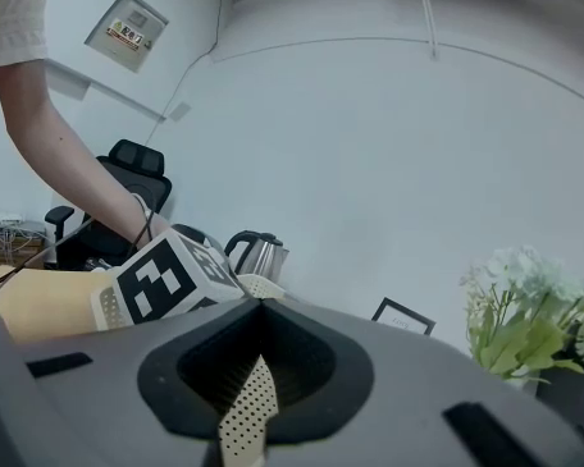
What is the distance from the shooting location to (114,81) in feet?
2.490

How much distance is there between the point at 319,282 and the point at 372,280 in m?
0.217

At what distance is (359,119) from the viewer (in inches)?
31.49

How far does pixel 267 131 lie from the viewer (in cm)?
98.2

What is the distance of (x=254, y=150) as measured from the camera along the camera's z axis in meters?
1.013

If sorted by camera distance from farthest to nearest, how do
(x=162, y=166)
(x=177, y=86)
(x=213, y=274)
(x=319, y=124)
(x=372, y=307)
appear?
(x=177, y=86), (x=162, y=166), (x=319, y=124), (x=372, y=307), (x=213, y=274)

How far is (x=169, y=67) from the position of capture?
1035 mm

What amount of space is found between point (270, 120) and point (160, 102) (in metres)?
1.043

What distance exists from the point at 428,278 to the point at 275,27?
5.963ft

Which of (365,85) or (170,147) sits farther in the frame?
(170,147)

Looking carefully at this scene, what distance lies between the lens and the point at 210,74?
121.3 centimetres

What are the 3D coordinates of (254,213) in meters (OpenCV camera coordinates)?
(-0.196, -0.106, 0.993)

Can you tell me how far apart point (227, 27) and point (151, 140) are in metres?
1.366

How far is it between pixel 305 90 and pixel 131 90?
1.302 meters

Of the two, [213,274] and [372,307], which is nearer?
[213,274]

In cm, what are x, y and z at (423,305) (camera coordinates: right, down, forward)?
(51.5, 28.7, 70.0)

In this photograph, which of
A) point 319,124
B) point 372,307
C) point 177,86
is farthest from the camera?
point 177,86

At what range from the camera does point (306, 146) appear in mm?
896

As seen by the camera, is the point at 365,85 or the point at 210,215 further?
the point at 210,215

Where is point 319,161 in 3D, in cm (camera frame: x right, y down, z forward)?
(13.5, -33.1, 87.1)

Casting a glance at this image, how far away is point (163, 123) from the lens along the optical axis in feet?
4.050

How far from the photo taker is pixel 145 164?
94.8 centimetres

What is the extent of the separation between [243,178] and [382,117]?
76.8 cm
